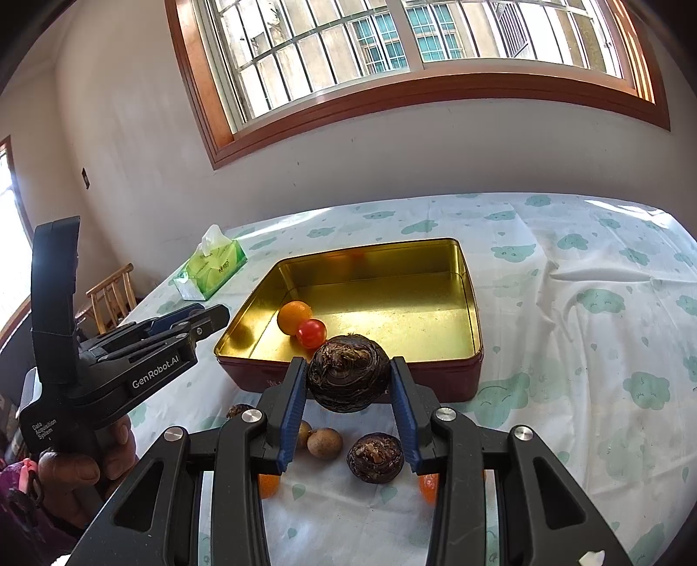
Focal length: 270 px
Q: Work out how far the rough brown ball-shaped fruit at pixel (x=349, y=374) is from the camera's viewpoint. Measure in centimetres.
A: 10.6
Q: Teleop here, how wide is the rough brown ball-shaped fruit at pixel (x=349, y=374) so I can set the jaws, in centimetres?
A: 3.7
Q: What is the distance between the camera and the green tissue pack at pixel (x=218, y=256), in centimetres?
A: 46.3
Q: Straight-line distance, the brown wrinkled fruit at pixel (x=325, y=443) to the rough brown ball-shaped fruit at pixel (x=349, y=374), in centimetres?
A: 9.4
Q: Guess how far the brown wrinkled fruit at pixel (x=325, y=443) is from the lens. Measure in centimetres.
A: 16.6
